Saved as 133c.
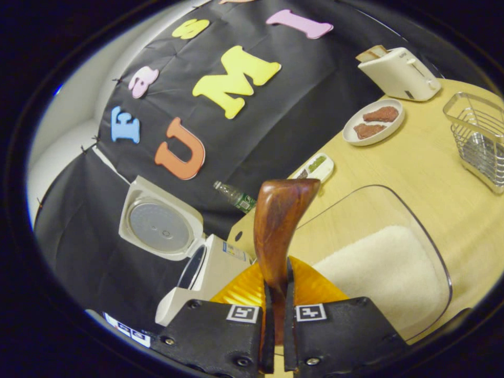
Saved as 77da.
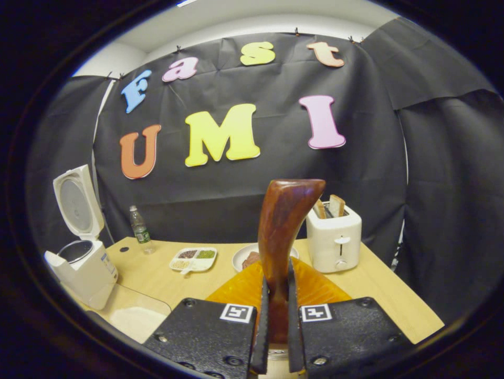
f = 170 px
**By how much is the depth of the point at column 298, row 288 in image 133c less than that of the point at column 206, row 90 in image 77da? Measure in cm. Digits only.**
61.8

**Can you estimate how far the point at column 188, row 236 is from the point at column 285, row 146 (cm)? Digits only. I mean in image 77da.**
65.9

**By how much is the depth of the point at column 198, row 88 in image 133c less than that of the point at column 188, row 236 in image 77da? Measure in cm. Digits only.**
14.0

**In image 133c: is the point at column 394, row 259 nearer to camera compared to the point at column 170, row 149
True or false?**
True.

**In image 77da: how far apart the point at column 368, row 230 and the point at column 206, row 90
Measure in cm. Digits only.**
115.2

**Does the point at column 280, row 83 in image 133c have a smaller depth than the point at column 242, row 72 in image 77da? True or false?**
True.

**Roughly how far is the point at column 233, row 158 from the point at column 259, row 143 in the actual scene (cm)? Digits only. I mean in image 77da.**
13.7

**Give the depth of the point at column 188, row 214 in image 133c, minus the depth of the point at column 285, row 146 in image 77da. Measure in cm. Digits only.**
-30.0

